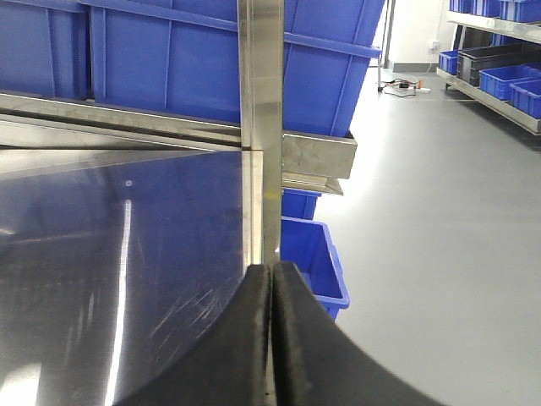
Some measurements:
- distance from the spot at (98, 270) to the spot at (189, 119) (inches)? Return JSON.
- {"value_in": 14.0}
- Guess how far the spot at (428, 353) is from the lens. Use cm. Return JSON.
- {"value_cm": 126.4}
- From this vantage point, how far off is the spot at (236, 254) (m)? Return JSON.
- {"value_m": 0.397}
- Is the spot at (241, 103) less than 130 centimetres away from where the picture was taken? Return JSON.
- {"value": true}
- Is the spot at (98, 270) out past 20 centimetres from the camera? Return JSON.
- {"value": true}
